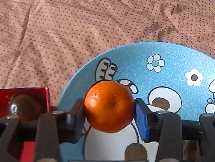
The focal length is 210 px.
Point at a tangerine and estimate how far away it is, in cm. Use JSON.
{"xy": [109, 106], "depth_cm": 13.6}
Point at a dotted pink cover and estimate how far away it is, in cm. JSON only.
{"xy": [55, 14], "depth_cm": 30.5}
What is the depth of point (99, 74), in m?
0.233
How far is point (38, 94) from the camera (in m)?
0.194
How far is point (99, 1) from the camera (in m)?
0.329
